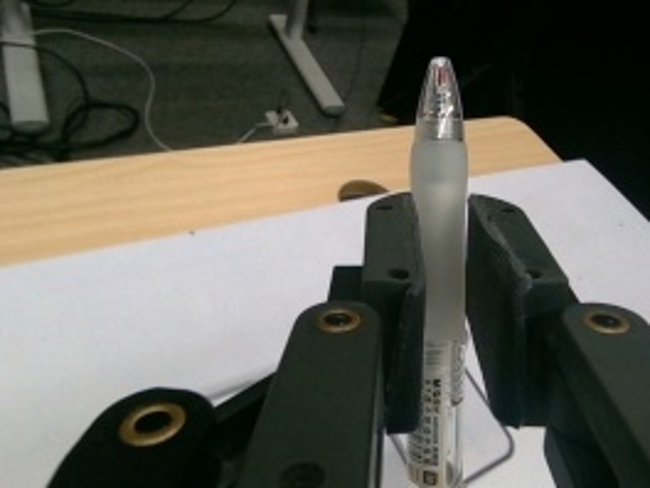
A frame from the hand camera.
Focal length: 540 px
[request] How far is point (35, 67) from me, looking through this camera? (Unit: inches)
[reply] 54.6
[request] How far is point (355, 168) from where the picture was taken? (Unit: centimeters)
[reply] 46.3
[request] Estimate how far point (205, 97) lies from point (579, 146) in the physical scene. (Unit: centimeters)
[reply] 97.9
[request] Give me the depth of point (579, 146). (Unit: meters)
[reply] 1.102
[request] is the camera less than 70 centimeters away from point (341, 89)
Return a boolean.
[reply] false
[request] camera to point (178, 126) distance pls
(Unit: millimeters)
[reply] 1402
